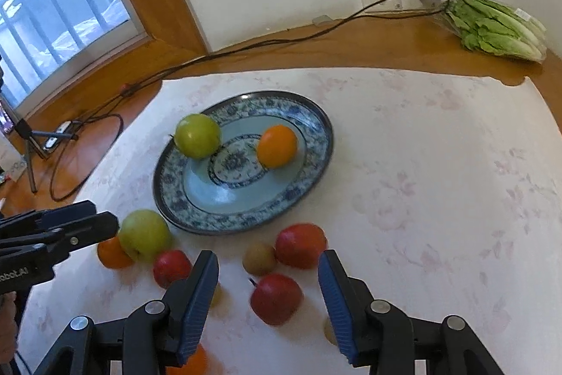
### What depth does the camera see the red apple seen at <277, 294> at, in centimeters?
Approximately 14.4 cm.

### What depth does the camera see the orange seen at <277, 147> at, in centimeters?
Approximately 21.2 cm.

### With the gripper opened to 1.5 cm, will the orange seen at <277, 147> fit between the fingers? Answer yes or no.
No.

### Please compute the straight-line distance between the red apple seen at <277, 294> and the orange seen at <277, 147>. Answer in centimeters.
11.6 cm

